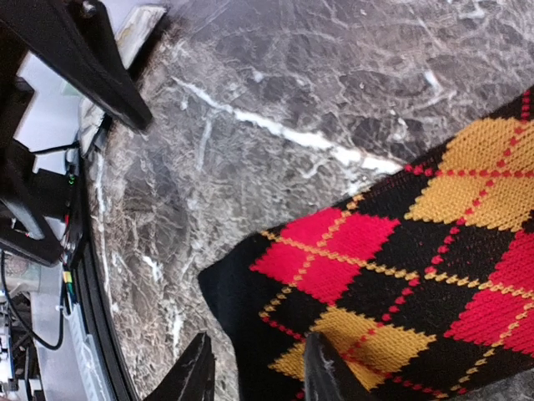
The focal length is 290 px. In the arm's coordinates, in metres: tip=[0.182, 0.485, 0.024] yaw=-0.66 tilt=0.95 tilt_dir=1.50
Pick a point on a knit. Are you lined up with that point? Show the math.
Knit: at (412, 271)
Spot straight below the gripper: (275, 342)
Offset right in the picture ≈ 0.051 m
Offset up in the picture ≈ 0.024 m
Picture right, in the arm's axes = (cos(yaw), sin(yaw)) = (cos(-0.66), sin(-0.66)) = (0.790, -0.613)
Picture up, in the arm's axes = (-sin(yaw), cos(yaw)) = (0.613, 0.790)
Move = offset right × picture right + offset up × picture up = 0.051 × (0.790, -0.613) + 0.024 × (0.613, 0.790) = (0.055, -0.012) m
Goal = tip + move = (0.182, 0.485) + (0.055, -0.012) = (0.237, 0.473) m
Distance to move = √(0.055² + (-0.012)²) = 0.056 m
Lined up (within 0.02 m)? 0.056 ≥ 0.02, so no
